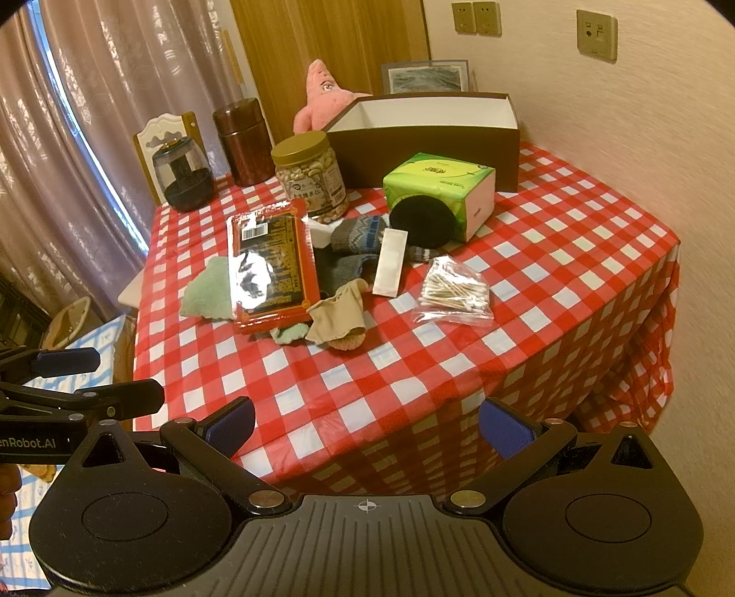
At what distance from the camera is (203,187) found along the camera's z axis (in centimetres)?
67.6

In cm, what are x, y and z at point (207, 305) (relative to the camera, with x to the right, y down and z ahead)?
(-21.4, -1.5, 42.6)

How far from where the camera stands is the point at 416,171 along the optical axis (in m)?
0.45

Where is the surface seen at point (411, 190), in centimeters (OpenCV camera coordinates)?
(6.0, -17.1, 44.0)

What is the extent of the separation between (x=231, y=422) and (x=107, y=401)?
0.08 m

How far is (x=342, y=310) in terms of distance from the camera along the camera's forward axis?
367 millimetres

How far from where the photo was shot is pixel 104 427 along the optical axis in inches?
2.92

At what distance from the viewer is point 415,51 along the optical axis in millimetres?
760

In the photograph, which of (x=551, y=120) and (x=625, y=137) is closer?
(x=625, y=137)

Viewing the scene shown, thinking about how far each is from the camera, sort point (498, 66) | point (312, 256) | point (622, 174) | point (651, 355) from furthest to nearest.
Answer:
point (498, 66) → point (651, 355) → point (622, 174) → point (312, 256)

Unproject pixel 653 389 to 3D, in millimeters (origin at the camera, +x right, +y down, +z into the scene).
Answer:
(581, 147, 505)

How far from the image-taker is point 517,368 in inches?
12.69

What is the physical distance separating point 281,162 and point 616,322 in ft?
1.78

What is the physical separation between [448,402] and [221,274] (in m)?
0.33

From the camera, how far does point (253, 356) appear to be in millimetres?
389

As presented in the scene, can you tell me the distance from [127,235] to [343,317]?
174.1 cm

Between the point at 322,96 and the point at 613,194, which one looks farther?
the point at 322,96

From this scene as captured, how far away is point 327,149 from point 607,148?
50.6 cm

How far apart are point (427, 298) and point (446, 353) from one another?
70 mm

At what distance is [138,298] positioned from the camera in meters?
1.08

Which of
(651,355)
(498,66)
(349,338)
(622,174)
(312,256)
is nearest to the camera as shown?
(349,338)

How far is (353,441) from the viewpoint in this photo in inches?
11.79

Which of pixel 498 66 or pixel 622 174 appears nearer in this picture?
pixel 622 174
